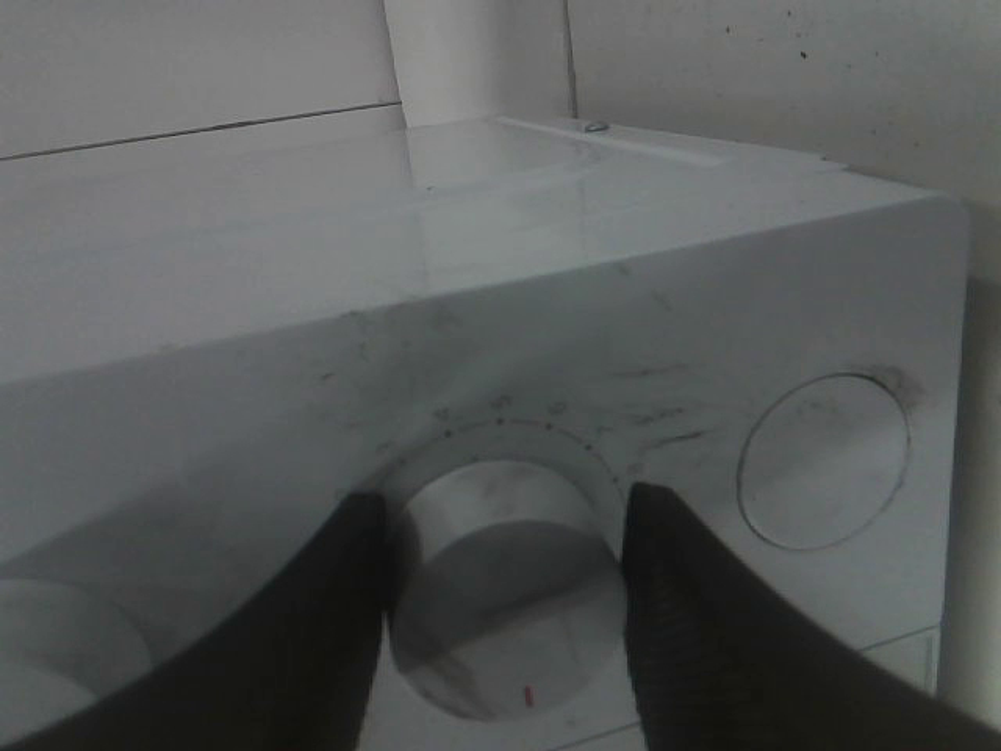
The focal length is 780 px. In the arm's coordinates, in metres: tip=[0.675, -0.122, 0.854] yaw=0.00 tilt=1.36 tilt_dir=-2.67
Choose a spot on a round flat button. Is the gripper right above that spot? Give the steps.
Round flat button: at (821, 460)
Where the gripper would land: (501, 547)
Error right in the image ≈ -0.007 m (measured in the arm's xy plane; from this camera angle, the point appears right of the landing spot)
Error up in the image ≈ -0.008 m (measured in the arm's xy plane; from this camera angle, the point appears above the landing spot)
Image right, in the arm's axes = (cos(yaw), sin(yaw)) = (cos(0.00), sin(0.00)) = (1.000, 0.000)
Image up, in the arm's axes = (-sin(yaw), cos(yaw)) = (0.000, 1.000)
Move = error right × image right + error up × image up = -0.007 × (1.000, 0.000) + (-0.008) × (0.000, 1.000) = (-0.007, -0.008) m
Goal = tip + move = (0.675, -0.122) + (-0.007, -0.008) = (0.668, -0.130) m
Length of the move = √((-0.007)² + (-0.008)²) = 0.011 m
Lined up (within 0.02 m)? 0.011 < 0.02, so yes
